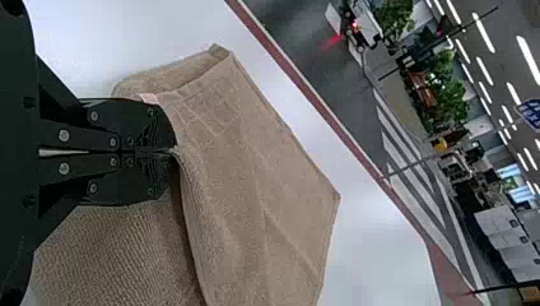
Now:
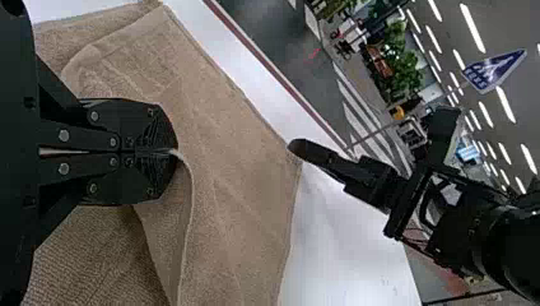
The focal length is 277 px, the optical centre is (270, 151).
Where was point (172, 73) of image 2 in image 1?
[233, 112]
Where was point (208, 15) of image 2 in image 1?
[263, 55]
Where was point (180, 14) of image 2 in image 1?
[240, 55]
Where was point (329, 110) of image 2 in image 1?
[366, 137]
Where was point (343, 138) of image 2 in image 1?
[379, 167]
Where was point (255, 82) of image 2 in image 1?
[301, 116]
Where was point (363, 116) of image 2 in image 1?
[402, 146]
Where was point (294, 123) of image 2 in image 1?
[335, 156]
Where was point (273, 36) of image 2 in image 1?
[315, 61]
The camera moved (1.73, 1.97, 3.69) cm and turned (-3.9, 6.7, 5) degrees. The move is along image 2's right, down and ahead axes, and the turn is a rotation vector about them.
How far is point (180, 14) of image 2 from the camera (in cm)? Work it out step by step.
Match in image 1: (240, 55)
Lens distortion: small
With the camera's turn undone = (240, 55) rotated by (3.9, -6.7, -5) degrees = (196, 36)
Parallax in y = 36 − 14 = 22 px
Pixels from centre = 36 − 151 = -115 px
Depth = (focal length × move down − pixels from centre × move ahead) ÷ parallax = (277 × 1.97 − (-115) × 3.69) ÷ 22 = (545.69 − (-424.35)) ÷ 22 = 970.04 ÷ 22 = 44.1 cm
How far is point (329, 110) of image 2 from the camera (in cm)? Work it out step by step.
Match in image 1: (366, 137)
Lens distortion: small
With the camera's turn undone = (366, 137) rotated by (3.9, -6.7, -5) degrees = (329, 112)
Parallax in y = 112 − 110 = 2 px, too small to triangulate
Estimated depth ≈ 402.0 cm
